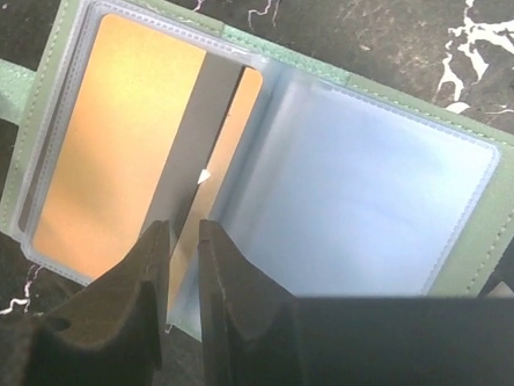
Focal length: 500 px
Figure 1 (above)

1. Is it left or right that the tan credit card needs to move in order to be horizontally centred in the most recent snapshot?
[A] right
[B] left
A
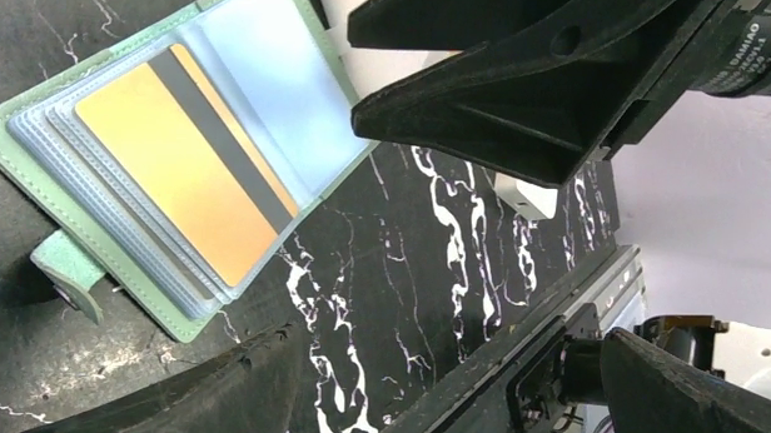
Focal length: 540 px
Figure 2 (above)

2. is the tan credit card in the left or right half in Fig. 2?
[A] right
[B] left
B
